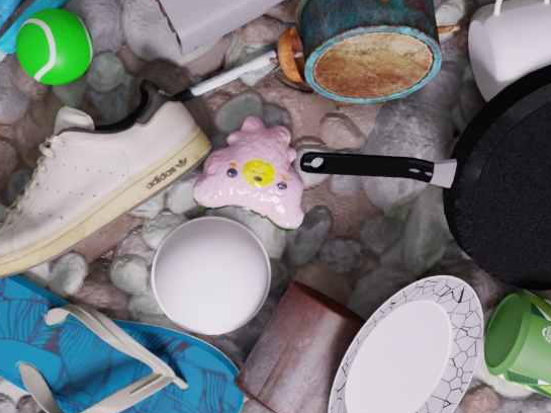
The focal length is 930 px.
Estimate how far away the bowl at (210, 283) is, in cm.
83.6
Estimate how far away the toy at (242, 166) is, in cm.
82.7
